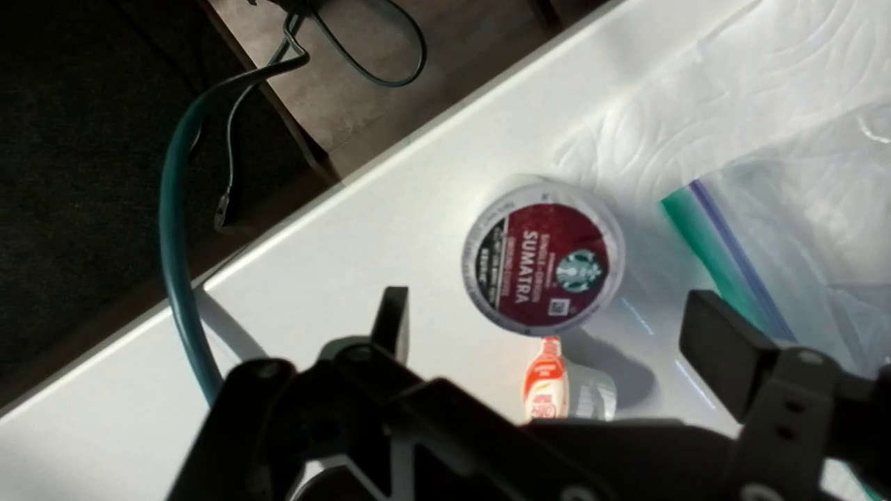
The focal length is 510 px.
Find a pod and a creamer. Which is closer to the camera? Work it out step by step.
Pod: at (545, 259), depth ≈ 15.6 cm
Creamer: at (546, 385), depth ≈ 20.3 cm
Comparison: 15.6 < 20.3
Closer to the camera: pod
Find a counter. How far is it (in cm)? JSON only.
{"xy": [390, 237], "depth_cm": 19.7}
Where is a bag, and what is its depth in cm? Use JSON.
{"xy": [814, 229], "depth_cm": 19.9}
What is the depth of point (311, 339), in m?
0.211
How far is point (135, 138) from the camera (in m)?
1.040
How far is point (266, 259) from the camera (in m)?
0.198
